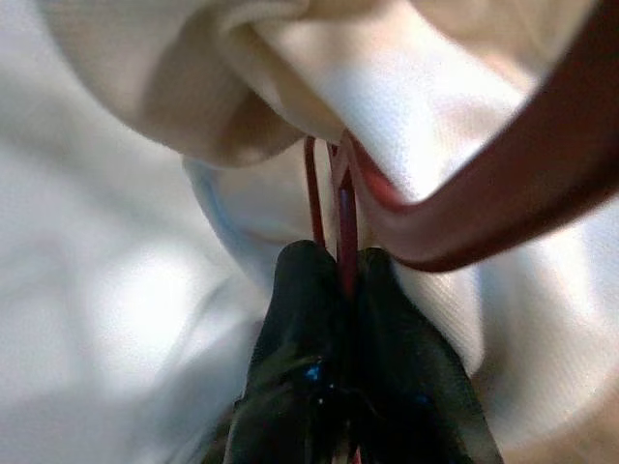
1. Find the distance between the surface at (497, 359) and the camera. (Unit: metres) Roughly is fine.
0.07 m
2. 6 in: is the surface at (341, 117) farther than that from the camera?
No
